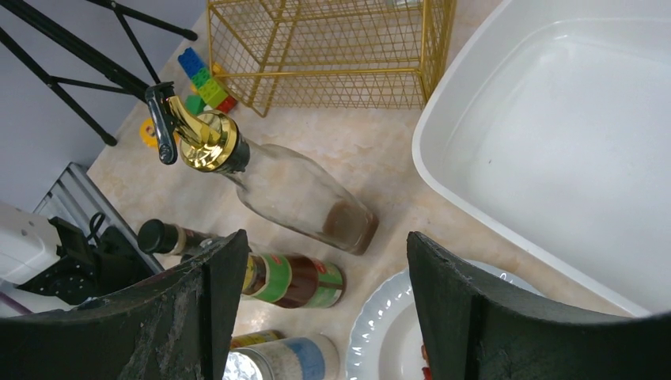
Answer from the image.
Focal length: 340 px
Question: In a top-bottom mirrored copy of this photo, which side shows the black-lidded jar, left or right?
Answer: Left

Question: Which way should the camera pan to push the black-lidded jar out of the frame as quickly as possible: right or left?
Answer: Right

